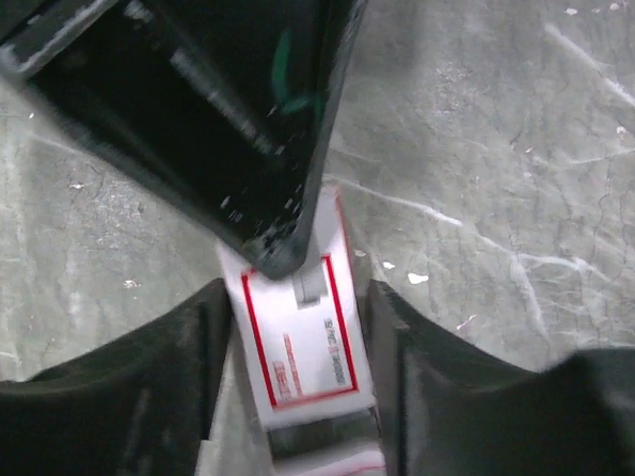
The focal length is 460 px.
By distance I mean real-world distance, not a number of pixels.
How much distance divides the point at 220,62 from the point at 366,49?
9.3cm

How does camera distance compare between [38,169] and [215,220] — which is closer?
[215,220]

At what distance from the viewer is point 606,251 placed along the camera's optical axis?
16.1cm

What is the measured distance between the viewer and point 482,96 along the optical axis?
162 mm

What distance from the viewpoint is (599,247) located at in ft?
0.528

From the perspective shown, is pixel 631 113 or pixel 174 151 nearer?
pixel 174 151

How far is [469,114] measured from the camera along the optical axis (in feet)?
0.531

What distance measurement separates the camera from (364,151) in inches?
6.31

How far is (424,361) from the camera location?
8.1cm

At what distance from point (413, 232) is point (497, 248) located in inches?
1.18

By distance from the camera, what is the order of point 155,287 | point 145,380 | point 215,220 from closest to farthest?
point 145,380, point 215,220, point 155,287

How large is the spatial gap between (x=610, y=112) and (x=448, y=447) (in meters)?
0.154

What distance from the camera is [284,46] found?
88 mm

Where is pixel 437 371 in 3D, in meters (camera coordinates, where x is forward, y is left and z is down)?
(0.073, -0.019, 0.021)

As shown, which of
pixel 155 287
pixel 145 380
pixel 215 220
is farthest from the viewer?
pixel 155 287

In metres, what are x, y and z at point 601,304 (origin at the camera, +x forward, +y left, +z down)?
(0.160, -0.099, 0.023)

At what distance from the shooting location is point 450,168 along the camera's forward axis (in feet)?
0.528

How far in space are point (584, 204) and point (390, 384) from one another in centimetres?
10.9

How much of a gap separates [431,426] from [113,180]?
0.135m

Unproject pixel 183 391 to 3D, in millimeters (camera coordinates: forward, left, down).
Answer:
(96, 28, 32)

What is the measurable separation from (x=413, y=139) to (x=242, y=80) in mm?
88

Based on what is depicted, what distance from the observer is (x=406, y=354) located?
0.280ft

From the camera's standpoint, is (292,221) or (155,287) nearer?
(292,221)
